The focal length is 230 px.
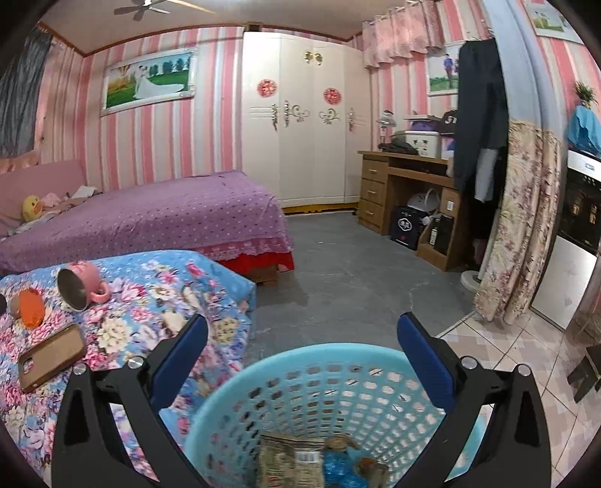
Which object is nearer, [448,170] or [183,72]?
[448,170]

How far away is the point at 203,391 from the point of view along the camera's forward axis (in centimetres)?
20.0

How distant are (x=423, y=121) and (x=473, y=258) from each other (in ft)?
4.00

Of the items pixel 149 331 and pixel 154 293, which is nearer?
pixel 149 331

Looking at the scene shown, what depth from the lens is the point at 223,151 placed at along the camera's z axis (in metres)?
2.62

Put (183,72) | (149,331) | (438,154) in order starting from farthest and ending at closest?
(183,72)
(438,154)
(149,331)

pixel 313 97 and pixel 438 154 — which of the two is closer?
pixel 438 154

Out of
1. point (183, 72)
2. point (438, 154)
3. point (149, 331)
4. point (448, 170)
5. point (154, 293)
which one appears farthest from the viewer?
point (183, 72)

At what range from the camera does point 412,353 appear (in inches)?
3.44

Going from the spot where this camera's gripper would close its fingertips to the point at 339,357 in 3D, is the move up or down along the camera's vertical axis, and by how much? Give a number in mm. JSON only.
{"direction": "down", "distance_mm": 83}

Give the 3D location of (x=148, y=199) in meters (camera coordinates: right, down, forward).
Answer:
(-0.882, -0.273, 1.111)

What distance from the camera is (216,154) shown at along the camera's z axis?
8.530 feet

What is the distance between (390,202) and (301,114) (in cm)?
133.9

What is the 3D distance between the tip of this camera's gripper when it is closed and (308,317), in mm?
933

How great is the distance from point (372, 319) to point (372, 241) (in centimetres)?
98.2

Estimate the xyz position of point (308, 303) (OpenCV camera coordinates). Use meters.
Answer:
(0.037, 0.279, 1.108)

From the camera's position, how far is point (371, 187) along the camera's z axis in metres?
2.02

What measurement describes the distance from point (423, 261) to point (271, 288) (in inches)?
42.78

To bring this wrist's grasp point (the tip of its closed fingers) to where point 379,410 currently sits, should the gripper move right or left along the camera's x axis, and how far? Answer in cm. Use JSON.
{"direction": "right", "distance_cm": 10.0}

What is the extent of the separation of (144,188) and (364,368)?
2.13m

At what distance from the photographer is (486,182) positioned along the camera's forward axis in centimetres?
88.6

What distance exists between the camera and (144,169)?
2.30 m

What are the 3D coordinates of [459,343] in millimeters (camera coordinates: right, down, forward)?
(694, 425, 773)

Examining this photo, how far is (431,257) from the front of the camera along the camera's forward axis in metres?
1.48

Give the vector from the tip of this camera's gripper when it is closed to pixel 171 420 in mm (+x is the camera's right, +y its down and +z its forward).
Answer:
(-115, 116, 7)

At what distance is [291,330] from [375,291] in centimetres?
53.2

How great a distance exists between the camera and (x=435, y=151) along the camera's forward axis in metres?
1.56
